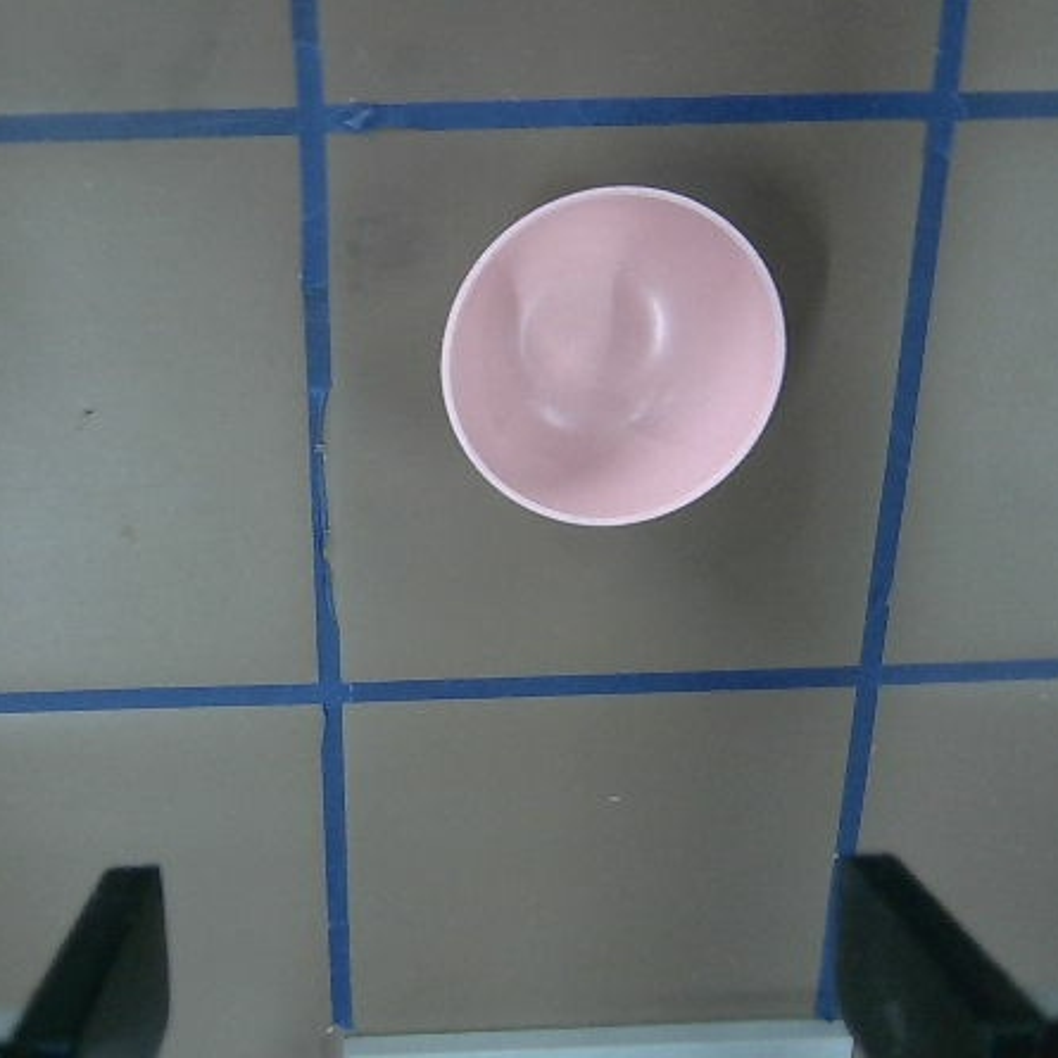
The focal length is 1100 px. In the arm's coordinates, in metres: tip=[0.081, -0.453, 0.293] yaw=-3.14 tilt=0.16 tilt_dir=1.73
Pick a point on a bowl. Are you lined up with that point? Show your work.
Bowl: at (614, 338)
Where the gripper would land: (426, 447)
Error right in the image ≈ 0.074 m
Error up in the image ≈ 0.043 m
Image right, in the arm's axes = (cos(yaw), sin(yaw)) = (cos(-3.14), sin(-3.14)) = (-1.000, -0.002)
Image up, in the arm's axes = (-sin(yaw), cos(yaw)) = (0.002, -1.000)
Move = error right × image right + error up × image up = 0.074 × (-1.000, -0.002) + 0.043 × (0.002, -1.000) = (-0.074, -0.043) m
New position = tip + move = (0.081, -0.453) + (-0.074, -0.043) = (0.007, -0.496) m
Length of the move = √((-0.074)² + (-0.043)²) = 0.086 m
Lined up (within 0.02 m)? 0.086 ≥ 0.02, so no
